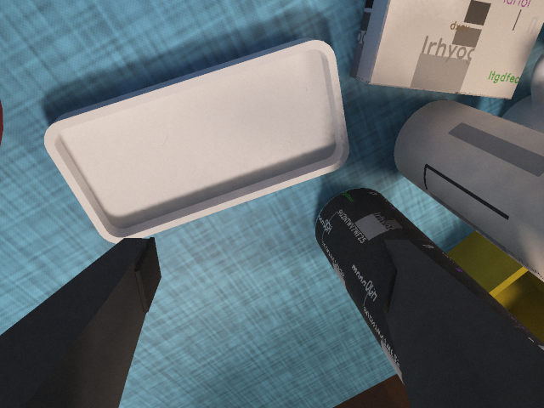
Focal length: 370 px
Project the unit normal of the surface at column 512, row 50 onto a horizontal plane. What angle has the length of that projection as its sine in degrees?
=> 0
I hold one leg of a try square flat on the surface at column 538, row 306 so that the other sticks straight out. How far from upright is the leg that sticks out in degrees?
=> 90
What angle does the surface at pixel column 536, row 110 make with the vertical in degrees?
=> 8
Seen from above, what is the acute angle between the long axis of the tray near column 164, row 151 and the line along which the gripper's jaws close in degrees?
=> 15
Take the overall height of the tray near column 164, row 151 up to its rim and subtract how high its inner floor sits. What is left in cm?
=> 0.9
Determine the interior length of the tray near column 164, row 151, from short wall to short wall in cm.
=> 13.5
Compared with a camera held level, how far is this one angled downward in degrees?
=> 58
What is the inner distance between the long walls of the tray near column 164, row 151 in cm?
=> 6.3
